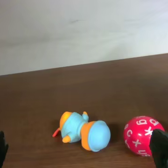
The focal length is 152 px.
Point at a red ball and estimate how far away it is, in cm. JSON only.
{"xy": [143, 135], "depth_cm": 22.8}
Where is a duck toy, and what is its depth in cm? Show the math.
Location: (84, 133)
Edge pixels: (60, 120), (107, 142)
Size in pixels = sqrt((107 - 60)^2 + (142 - 120)^2) = 52 px
Real size ≈ 9.9 cm
Depth = focal length * real size / size in pixels = 152 * 9.9 / 52 = 28.9 cm
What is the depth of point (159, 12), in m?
0.525
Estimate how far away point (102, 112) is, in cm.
36.0
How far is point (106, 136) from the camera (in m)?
0.258
